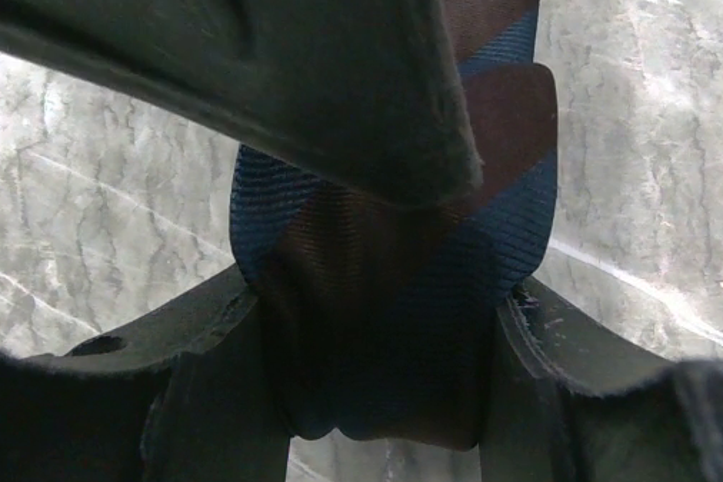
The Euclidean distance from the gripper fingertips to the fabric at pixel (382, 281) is 1.8 in.
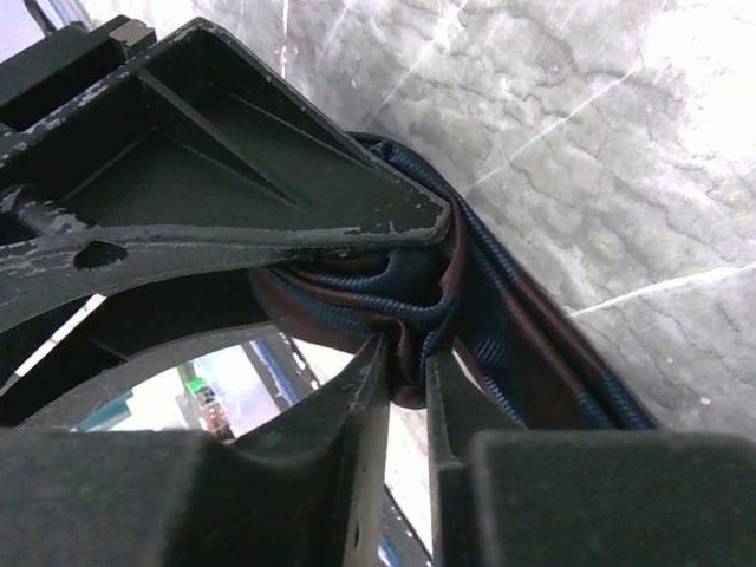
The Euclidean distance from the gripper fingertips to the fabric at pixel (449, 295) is 1.0 in.
